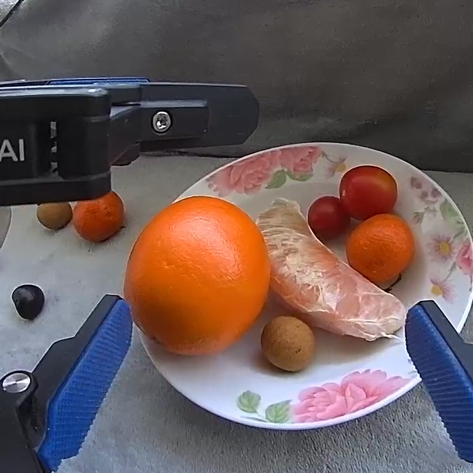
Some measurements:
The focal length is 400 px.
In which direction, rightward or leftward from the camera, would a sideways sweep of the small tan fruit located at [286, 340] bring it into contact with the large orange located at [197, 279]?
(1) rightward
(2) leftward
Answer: (2) leftward
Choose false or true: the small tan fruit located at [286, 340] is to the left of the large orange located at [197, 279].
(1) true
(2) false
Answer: (2) false
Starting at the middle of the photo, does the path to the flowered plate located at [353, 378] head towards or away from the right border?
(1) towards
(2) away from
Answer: (1) towards
